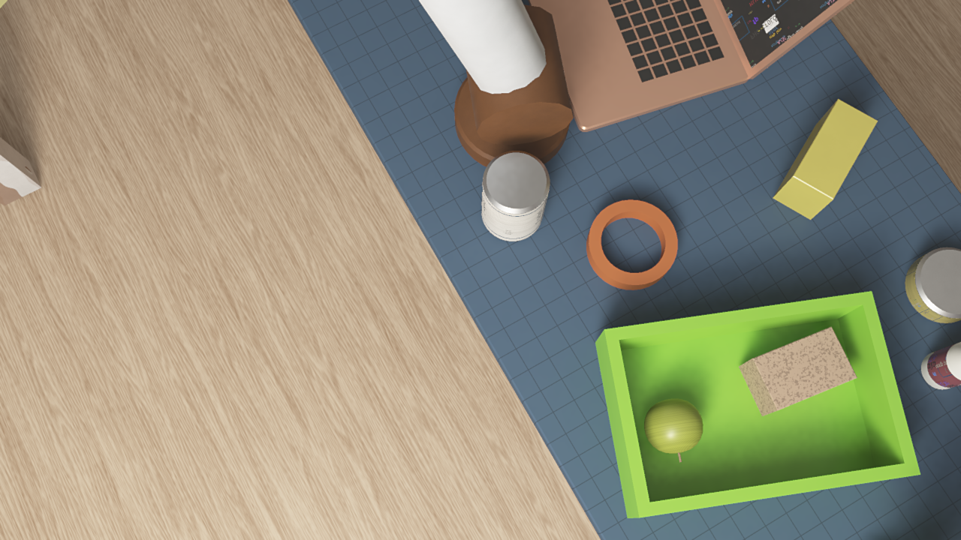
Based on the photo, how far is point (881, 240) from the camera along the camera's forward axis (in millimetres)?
1119

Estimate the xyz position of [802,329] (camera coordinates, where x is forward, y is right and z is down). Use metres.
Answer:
(1.085, 0.376, 0.070)

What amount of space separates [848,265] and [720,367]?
204mm

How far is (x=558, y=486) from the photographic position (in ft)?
5.646

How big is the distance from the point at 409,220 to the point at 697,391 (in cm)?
91.3

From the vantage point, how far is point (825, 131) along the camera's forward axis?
107.5cm

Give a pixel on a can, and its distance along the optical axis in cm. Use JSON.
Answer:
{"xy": [514, 195], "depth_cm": 101.2}

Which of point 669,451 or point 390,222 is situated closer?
point 669,451

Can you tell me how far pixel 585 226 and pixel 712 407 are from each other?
258 millimetres

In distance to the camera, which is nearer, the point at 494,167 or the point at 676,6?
the point at 494,167

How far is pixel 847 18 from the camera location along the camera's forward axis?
1987mm

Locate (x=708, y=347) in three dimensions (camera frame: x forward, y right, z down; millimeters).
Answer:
(1078, 265, 90)

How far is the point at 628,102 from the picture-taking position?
1.150 meters

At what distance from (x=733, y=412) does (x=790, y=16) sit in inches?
18.53

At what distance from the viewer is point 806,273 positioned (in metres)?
1.107

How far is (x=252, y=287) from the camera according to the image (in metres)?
1.815

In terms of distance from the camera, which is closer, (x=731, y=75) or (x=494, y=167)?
(x=494, y=167)

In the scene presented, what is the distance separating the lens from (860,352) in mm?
1042
